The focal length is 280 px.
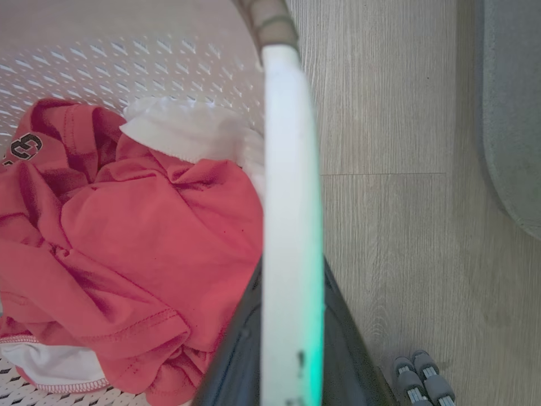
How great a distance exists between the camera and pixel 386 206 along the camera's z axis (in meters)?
0.335

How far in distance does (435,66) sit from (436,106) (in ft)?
0.169

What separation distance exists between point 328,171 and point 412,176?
103 mm

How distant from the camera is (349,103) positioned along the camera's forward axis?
13.89 inches

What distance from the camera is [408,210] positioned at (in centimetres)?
33.0

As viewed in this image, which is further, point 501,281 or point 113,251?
point 501,281

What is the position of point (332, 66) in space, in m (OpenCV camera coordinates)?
(0.083, -0.181, 0.359)

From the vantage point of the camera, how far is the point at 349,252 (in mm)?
341

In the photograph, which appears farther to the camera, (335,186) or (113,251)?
(335,186)

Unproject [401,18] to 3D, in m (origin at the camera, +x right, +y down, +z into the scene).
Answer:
(0.169, -0.239, 0.341)

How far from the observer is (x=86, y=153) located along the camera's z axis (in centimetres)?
18.9

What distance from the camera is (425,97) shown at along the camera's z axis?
33.2 cm

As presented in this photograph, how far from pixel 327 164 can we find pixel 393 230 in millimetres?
116

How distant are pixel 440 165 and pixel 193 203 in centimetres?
30.2

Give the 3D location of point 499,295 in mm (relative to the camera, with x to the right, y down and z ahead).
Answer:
(292, 119, 329)

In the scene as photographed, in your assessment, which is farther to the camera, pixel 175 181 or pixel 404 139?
pixel 404 139

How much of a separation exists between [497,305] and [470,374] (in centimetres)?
9.6

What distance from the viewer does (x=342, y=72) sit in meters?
0.356

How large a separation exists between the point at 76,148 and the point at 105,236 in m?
0.069

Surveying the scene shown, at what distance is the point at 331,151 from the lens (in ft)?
1.166

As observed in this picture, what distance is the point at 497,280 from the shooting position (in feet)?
1.081
